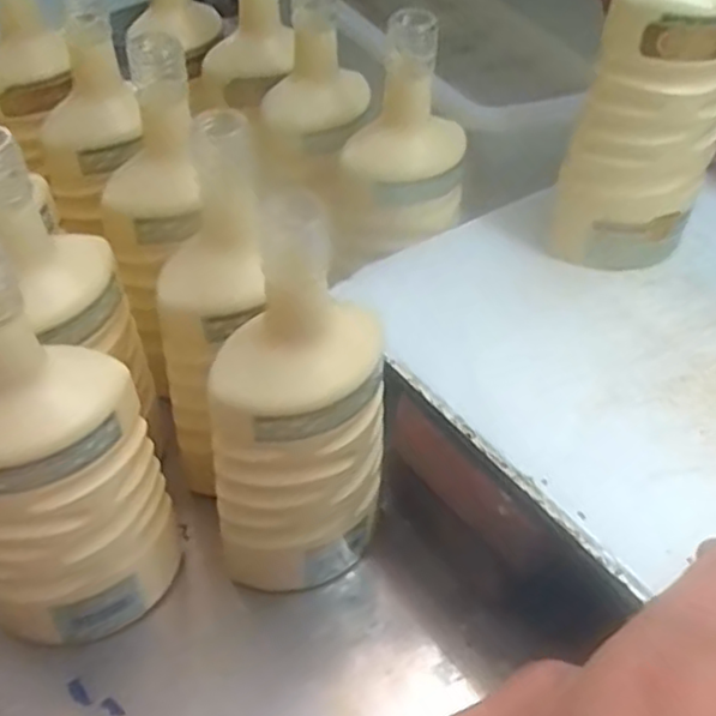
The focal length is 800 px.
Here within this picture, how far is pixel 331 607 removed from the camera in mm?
483

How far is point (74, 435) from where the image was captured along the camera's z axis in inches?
14.04

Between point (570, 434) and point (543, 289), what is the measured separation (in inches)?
4.44

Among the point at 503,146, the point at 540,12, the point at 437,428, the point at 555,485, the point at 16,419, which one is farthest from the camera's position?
the point at 540,12

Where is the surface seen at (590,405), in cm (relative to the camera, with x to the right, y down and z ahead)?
(12.9, 2.7, 43.9)

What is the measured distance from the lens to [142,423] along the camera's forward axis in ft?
1.358

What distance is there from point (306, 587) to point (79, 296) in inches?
8.59

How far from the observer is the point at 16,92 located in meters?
0.564

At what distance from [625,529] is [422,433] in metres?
0.125

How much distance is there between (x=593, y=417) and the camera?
17.04 inches

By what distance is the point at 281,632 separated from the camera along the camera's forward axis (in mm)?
473

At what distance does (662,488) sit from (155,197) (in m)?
0.332

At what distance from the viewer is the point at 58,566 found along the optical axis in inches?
15.88

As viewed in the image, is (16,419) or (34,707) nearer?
(16,419)

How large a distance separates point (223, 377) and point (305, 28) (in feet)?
0.930

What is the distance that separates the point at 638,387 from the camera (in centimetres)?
45.0

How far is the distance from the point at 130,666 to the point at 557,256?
14.22 inches

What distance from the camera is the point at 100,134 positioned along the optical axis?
535 mm

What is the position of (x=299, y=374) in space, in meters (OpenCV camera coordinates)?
(-0.027, 0.008, 0.372)

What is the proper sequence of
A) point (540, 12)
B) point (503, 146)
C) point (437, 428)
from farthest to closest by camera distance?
point (540, 12) > point (503, 146) > point (437, 428)

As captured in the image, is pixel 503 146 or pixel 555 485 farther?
pixel 503 146

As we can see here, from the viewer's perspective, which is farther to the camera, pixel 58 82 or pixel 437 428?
pixel 58 82

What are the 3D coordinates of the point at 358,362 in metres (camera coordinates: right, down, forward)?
(0.000, 0.002, 0.382)
